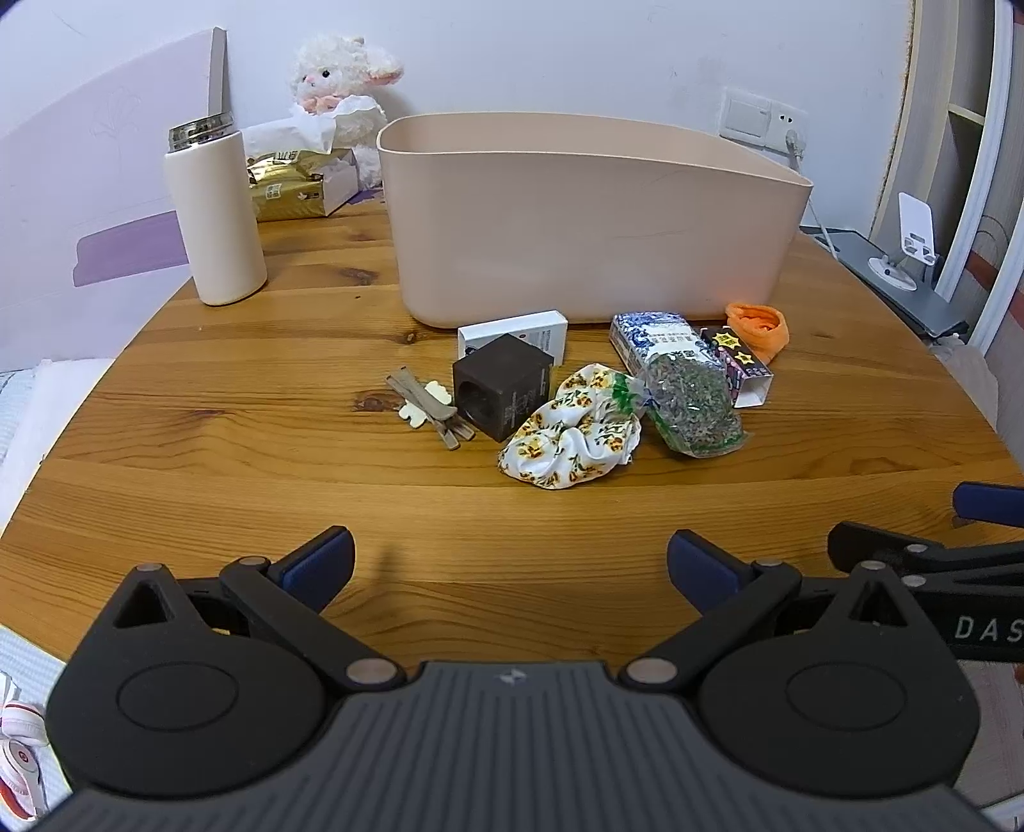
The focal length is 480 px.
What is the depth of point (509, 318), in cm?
28.4
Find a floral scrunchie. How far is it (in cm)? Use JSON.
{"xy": [569, 431], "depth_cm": 20.6}
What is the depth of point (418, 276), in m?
0.264
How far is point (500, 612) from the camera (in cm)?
16.7
